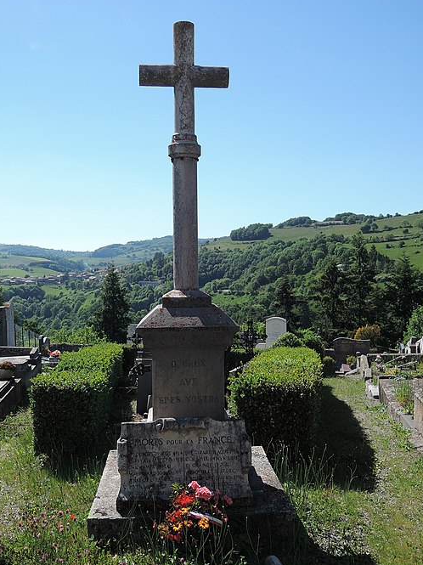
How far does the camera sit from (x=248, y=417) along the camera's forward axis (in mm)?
7919

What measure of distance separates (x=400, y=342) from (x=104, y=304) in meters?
21.2

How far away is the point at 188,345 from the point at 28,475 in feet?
10.5

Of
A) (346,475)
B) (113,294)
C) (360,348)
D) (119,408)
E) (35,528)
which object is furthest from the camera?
(113,294)

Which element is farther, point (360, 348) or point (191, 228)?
point (360, 348)

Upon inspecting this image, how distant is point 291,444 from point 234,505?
299cm

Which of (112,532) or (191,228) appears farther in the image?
(191,228)

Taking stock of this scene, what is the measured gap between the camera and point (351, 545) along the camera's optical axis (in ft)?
16.5

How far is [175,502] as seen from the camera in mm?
4647

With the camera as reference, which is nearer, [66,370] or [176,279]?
[176,279]

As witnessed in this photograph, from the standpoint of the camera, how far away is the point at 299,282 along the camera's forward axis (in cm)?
7079

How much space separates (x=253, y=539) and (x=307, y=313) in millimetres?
53349

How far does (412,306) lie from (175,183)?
4176cm

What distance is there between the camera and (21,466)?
23.6 ft

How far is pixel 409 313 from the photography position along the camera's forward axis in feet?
144

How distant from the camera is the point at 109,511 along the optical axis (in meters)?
4.86

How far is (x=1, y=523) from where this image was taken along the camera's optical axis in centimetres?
524

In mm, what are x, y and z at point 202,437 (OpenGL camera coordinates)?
(-88, -1509, -5125)

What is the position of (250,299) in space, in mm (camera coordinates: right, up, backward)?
(5461, -2354, -72672)

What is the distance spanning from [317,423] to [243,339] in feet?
36.7

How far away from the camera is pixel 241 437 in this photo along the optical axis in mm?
5157

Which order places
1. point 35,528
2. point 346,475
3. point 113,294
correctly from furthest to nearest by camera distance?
point 113,294 > point 346,475 > point 35,528

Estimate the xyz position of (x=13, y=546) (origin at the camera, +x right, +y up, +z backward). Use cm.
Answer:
(-172, -230, -454)
